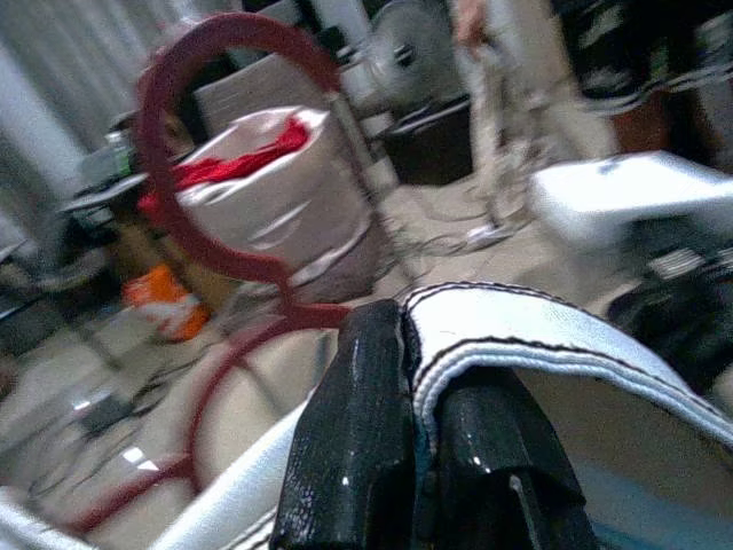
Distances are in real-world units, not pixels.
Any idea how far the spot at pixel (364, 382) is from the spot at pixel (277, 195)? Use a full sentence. As the crow flies, the spot at pixel (364, 382) to the spot at pixel (277, 195) is 0.917 meters.
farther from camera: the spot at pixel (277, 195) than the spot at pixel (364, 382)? Yep.
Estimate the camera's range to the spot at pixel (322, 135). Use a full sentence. The distance from the camera to the spot at pixel (322, 135) is 1.006 meters.
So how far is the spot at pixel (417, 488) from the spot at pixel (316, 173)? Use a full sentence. The 3D distance between the spot at pixel (417, 488) and the spot at pixel (316, 173) comes to 0.966 meters.
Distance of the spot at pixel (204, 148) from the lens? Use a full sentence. The depth at the spot at pixel (204, 148) is 1.102 meters.
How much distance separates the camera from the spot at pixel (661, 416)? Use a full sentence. The estimated depth of the spot at pixel (661, 416) from the camera is 0.086 meters.
